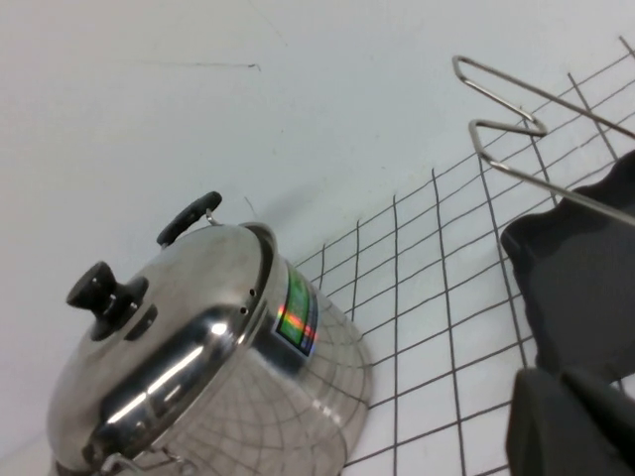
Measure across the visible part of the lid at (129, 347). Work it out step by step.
Actual span ≈ 18.9 cm
Edges: (50, 443), (231, 226)
Apparent span = √((231 − 50)² + (443 − 226)²) = 283 px
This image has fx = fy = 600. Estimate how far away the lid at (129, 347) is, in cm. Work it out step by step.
Distance = focal length × actual span ÷ apparent span = 600 × 18.9 ÷ 283 = 40.1 cm
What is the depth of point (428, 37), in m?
0.51
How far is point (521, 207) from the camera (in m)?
0.47
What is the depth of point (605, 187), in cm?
40.5
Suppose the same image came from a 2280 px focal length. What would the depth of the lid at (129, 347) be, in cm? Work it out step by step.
Distance = focal length × actual span ÷ apparent span = 2280 × 18.9 ÷ 283 = 152.3 cm
